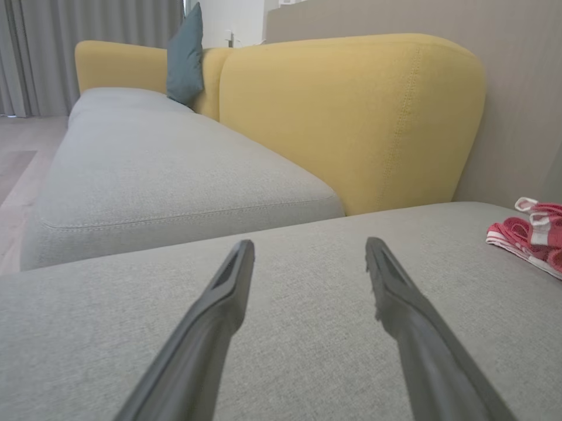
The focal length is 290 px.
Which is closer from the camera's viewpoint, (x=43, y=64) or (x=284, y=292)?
(x=284, y=292)

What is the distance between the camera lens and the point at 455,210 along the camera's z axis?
497 mm

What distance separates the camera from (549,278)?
280mm

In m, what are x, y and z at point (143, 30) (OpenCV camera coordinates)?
(-1.379, -1.811, 3.020)

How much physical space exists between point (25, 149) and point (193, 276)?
2216 millimetres

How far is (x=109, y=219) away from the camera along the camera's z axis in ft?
1.396

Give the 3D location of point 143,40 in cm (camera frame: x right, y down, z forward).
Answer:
(-138.7, -172.8, 305.3)

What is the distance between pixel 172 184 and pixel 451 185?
0.644 metres

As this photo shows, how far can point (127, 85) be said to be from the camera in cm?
235.4

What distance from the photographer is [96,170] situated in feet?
1.756

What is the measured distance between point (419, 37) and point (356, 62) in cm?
13.4

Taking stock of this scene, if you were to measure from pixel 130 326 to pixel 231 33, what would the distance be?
2.291 metres

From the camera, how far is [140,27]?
3.002 m

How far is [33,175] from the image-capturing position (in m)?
1.461

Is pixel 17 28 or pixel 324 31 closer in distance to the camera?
pixel 324 31

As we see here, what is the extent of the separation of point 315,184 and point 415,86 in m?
0.277

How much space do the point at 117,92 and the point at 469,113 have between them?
198.4 centimetres

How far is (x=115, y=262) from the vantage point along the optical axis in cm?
28.0

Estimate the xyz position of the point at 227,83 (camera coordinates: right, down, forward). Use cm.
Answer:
(-23.7, -57.1, 132.9)

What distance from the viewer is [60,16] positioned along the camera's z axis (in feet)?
8.828

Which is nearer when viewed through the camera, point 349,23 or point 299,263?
point 299,263

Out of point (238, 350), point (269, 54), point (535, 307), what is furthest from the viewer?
point (269, 54)

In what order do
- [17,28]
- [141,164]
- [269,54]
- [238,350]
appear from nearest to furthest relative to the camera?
[238,350] → [141,164] → [269,54] → [17,28]
